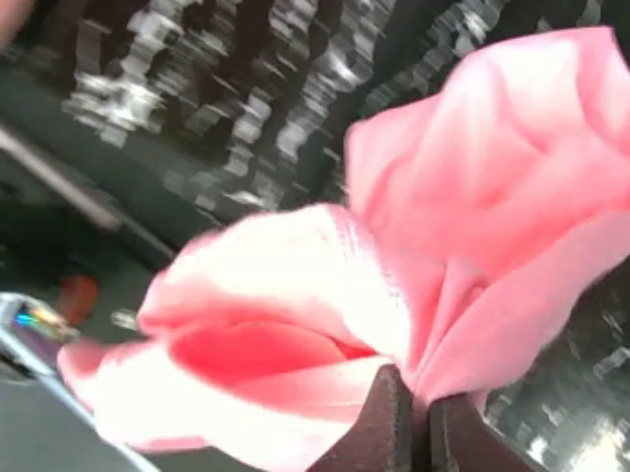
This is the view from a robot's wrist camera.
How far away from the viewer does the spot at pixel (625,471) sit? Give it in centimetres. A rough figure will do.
Somewhere near 37 cm.
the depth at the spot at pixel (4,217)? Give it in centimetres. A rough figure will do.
About 48 cm from the camera.
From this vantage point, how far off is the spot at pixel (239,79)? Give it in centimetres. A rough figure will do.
Somewhere near 50 cm.
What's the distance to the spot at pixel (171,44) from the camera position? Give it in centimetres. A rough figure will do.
Approximately 53 cm.
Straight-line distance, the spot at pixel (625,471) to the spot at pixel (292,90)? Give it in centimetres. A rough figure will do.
It comes to 31 cm.
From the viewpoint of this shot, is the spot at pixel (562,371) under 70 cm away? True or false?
true
